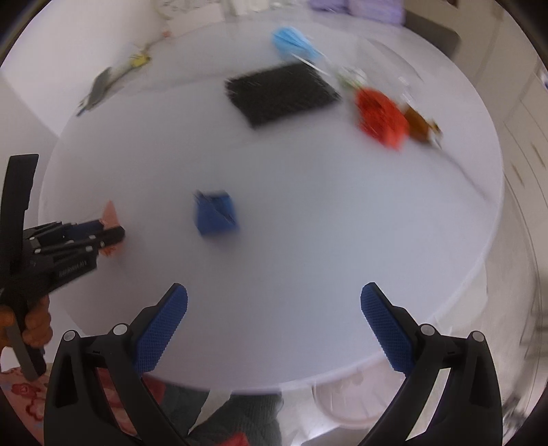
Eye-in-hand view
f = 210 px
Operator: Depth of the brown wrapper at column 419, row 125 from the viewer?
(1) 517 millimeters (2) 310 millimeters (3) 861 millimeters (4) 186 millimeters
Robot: (4)
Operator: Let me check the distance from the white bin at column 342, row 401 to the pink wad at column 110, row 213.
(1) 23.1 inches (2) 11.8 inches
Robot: (1)
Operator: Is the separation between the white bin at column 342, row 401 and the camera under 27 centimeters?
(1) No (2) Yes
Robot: (1)
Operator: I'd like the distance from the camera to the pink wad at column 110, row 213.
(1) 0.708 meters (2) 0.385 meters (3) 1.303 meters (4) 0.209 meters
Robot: (4)
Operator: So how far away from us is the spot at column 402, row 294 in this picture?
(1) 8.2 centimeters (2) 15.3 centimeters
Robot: (2)
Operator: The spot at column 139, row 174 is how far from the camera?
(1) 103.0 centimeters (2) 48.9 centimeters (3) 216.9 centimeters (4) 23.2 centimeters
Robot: (4)
